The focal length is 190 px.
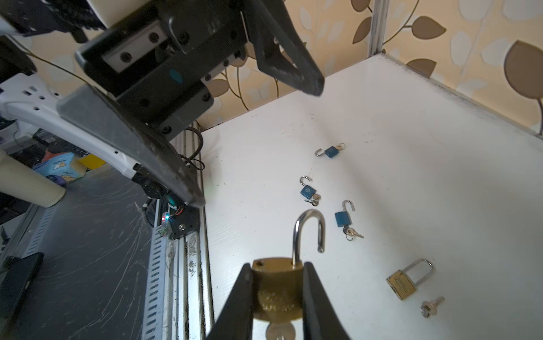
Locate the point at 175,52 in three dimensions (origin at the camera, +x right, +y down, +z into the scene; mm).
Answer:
(-71, -72, 131)

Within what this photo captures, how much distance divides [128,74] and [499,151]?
0.609 metres

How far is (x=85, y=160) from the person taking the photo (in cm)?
64.5

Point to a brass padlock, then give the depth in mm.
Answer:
[276, 294], 84 mm

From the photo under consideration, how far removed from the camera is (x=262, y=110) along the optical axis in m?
0.654

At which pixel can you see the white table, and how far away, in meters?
[411, 182], 0.389 meters

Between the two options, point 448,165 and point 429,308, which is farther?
point 448,165

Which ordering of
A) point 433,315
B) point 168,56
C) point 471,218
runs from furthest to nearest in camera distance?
point 471,218 > point 433,315 > point 168,56

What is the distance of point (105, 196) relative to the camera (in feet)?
1.859

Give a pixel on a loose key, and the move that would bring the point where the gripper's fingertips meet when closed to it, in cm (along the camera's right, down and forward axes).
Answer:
[432,306], offset (22.2, 14.1, 17.9)

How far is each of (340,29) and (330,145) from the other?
0.437 metres

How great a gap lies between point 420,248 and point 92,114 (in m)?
0.430

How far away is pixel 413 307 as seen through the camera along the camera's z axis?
0.279m

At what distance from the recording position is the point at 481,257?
0.295 meters

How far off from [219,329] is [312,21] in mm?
751

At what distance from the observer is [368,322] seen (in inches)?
11.05

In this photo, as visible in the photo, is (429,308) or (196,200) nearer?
(196,200)

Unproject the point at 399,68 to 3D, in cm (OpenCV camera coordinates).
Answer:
(39.4, -29.5, 62.1)

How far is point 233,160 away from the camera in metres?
0.543

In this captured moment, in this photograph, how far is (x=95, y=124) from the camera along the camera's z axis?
9.6 cm
